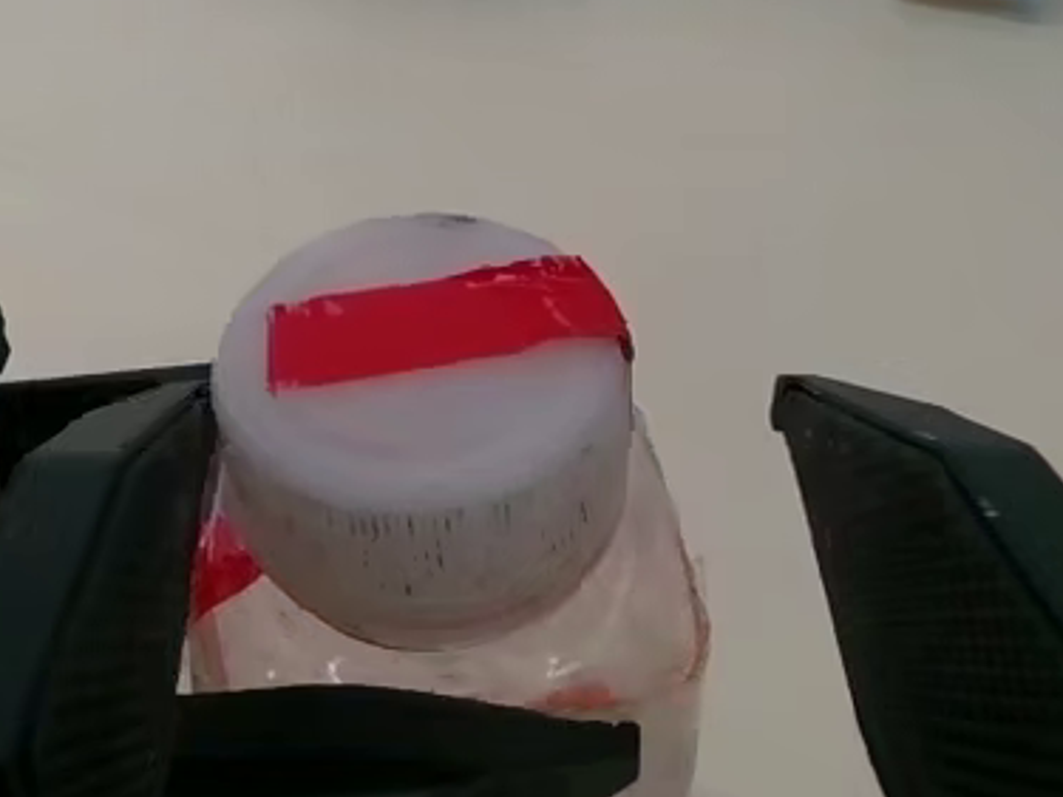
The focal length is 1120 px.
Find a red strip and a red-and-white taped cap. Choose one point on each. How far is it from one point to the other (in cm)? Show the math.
Red strip: pixel (503, 310), depth ~ 10.4 cm
Red-and-white taped cap: pixel (420, 375), depth ~ 10.0 cm
Difference in the image plane ~ 1.0 cm
Depth difference = 10.4 - 10.0 = 0.4 cm
Straight-line distance = sqrt(difference in the image plane**2 + depth difference**2) = sqrt(1.0**2 + 0.4**2) = 1.1 cm
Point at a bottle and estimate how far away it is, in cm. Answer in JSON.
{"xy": [452, 526], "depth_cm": 9.2}
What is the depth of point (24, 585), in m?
0.067
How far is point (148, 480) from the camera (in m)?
0.083
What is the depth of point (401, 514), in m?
0.091
